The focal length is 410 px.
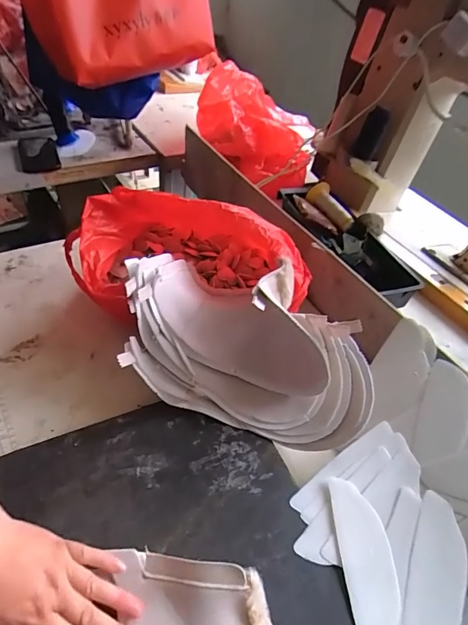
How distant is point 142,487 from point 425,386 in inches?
14.33

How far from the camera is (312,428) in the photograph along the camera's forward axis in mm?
492

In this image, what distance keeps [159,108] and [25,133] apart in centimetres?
40.8

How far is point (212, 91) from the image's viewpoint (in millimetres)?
1025

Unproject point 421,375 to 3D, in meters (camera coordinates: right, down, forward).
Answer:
(0.242, 0.081, 0.519)

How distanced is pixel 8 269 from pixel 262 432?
529mm

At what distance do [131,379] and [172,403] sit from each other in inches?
3.45

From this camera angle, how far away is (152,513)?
43.1cm

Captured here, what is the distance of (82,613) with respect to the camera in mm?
345

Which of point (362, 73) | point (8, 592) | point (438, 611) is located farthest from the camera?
point (362, 73)

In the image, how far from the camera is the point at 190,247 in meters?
0.698

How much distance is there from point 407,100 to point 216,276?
1.632 ft

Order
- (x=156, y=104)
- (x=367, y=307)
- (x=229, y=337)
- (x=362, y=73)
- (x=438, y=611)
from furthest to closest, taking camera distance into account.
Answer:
(x=156, y=104) > (x=362, y=73) > (x=367, y=307) > (x=229, y=337) > (x=438, y=611)

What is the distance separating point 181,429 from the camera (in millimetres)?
505

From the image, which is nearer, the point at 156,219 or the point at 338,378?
the point at 338,378

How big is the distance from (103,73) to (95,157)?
0.227 m

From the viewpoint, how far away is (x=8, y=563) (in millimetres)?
332

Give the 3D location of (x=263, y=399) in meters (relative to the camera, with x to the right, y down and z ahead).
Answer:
(0.038, 0.112, 0.520)

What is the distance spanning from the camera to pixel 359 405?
1.607ft

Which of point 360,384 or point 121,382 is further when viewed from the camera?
point 121,382

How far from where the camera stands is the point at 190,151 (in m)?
0.991

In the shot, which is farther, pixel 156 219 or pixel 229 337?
pixel 156 219

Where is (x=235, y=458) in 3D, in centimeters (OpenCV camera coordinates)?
(0.2, 17.4, 48.4)
